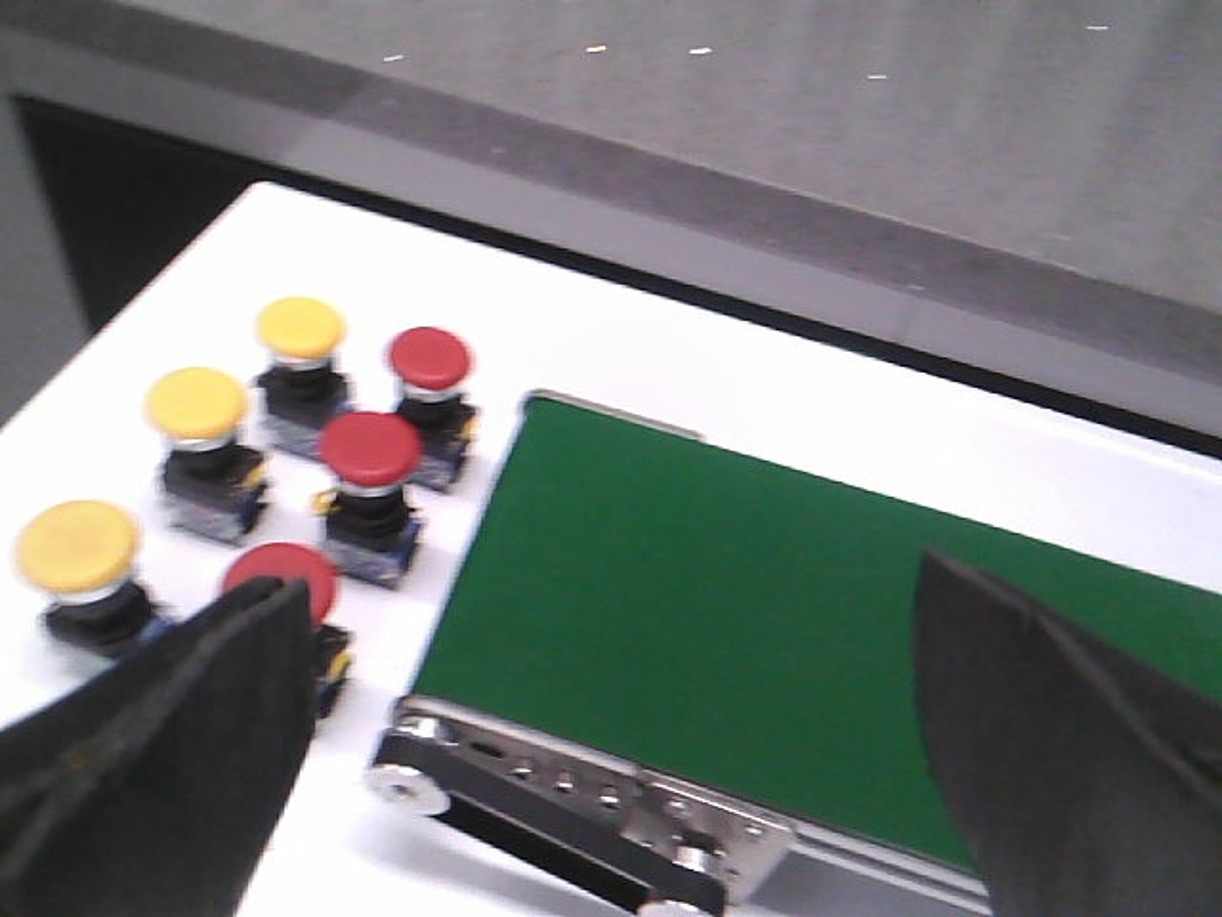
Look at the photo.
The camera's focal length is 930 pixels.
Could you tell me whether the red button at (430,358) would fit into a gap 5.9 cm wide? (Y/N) Y.
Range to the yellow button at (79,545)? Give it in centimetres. 31.1 cm.
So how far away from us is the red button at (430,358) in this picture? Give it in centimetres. 40.1 cm.
